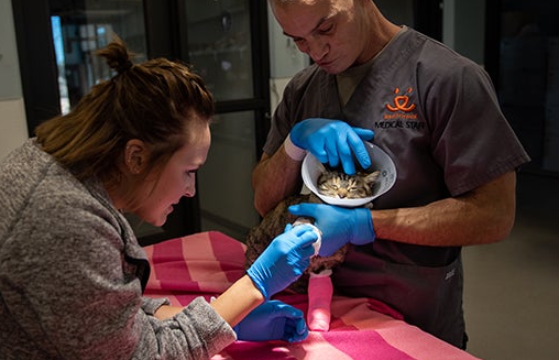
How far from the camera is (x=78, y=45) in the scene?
2.75 meters

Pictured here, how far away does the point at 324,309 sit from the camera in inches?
49.0

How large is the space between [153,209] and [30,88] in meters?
1.91

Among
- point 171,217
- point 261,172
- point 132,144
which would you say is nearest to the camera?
point 132,144

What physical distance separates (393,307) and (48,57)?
2.24 m

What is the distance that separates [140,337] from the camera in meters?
0.91

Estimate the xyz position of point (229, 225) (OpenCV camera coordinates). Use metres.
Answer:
(-0.36, 0.32, 3.68)

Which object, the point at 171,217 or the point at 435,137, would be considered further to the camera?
the point at 171,217

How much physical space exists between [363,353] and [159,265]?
2.59 feet

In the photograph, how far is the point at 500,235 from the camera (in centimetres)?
123

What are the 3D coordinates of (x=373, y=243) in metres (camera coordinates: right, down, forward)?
(0.23, 0.16, 1.31)

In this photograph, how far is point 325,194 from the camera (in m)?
1.22

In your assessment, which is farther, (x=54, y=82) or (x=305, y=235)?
(x=54, y=82)

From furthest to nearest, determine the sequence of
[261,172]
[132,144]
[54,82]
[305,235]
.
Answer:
[54,82] > [261,172] > [305,235] > [132,144]

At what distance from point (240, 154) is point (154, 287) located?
2162mm

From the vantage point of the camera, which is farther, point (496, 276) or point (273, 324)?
point (496, 276)

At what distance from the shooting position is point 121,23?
2.90 metres

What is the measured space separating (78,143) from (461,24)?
3.93 metres

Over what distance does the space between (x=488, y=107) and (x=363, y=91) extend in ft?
0.97

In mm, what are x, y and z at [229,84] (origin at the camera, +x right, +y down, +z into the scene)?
(-335, -637, 3374)

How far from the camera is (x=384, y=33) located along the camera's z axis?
1344mm

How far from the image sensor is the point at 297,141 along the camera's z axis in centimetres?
133

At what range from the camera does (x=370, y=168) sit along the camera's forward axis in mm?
1262
